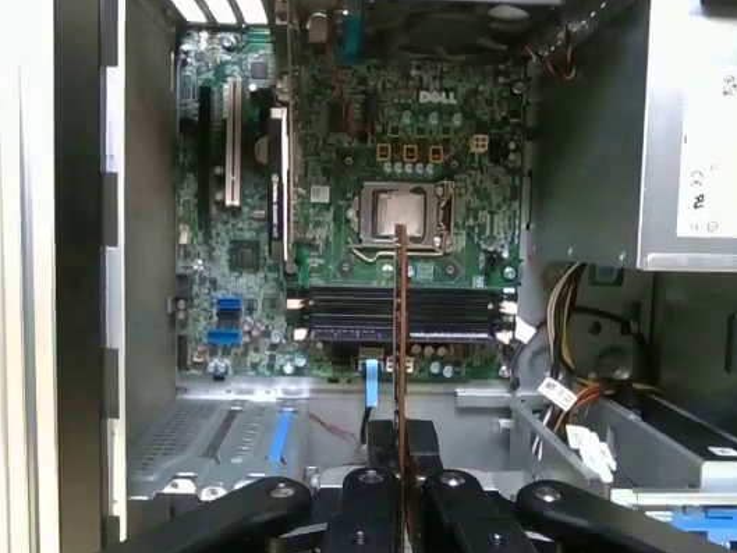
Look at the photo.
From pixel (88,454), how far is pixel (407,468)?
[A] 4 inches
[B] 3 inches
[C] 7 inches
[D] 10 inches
C
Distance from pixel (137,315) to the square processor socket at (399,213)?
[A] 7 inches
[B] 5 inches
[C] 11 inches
A
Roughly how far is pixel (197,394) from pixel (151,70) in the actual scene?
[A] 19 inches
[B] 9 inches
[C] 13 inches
B
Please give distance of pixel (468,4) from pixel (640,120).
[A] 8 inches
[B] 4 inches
B
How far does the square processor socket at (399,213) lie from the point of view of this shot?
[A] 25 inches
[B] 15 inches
B
